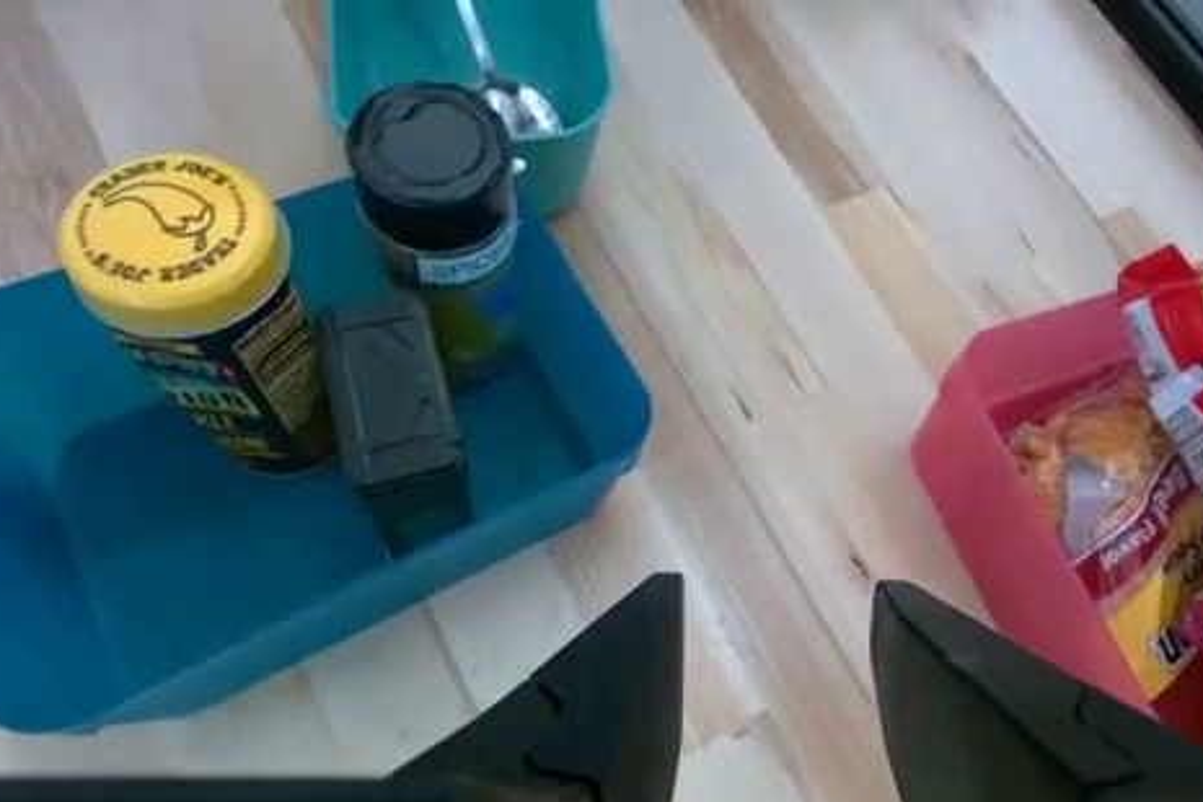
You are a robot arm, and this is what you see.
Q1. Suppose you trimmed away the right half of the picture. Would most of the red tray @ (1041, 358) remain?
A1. no

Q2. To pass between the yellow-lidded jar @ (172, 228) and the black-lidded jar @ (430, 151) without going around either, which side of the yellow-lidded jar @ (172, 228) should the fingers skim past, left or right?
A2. right

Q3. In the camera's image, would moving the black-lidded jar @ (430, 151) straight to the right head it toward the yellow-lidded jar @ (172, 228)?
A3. no

